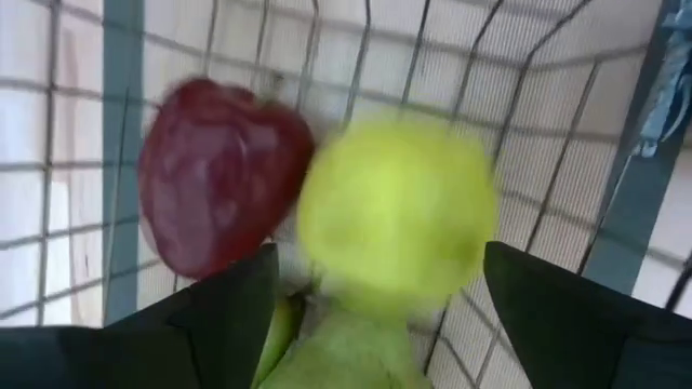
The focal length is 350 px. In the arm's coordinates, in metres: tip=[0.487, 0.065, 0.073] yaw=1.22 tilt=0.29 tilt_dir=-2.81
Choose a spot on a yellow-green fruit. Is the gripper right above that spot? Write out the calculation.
Yellow-green fruit: at (395, 211)
Where the gripper would land: (381, 258)
Gap right in the picture ≈ 0.004 m
Gap up in the picture ≈ 0.015 m
Picture right, in the arm's axes = (cos(yaw), sin(yaw)) = (cos(1.22), sin(1.22)) = (0.344, 0.939)
Picture up, in the arm's axes = (-sin(yaw), cos(yaw)) = (-0.939, 0.344)
Move = gap right × picture right + gap up × picture up = 0.004 × (0.344, 0.939) + 0.015 × (-0.939, 0.344) = (-0.013, 0.009) m
Goal = tip + move = (0.487, 0.065) + (-0.013, 0.009) = (0.474, 0.074) m
Distance to move = √((-0.013)² + 0.009²) = 0.016 m
Lined up (within 0.02 m)? 0.016 < 0.02, so yes
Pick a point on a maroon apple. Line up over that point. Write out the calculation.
Maroon apple: at (222, 188)
Where the gripper would land: (381, 258)
Gap right in the picture ≈ -0.061 m
Gap up in the picture ≈ 0.020 m
Picture right, in the arm's axes = (cos(yaw), sin(yaw)) = (cos(1.22), sin(1.22)) = (0.344, 0.939)
Picture up, in the arm's axes = (-sin(yaw), cos(yaw)) = (-0.939, 0.344)
Move = gap right × picture right + gap up × picture up = -0.061 × (0.344, 0.939) + 0.020 × (-0.939, 0.344) = (-0.040, -0.050) m
Goal = tip + move = (0.487, 0.065) + (-0.040, -0.050) = (0.447, 0.015) m
Distance to move = √((-0.040)² + (-0.050)²) = 0.064 m
Already lined up (within 0.02 m)? 0.064 ≥ 0.02, so no
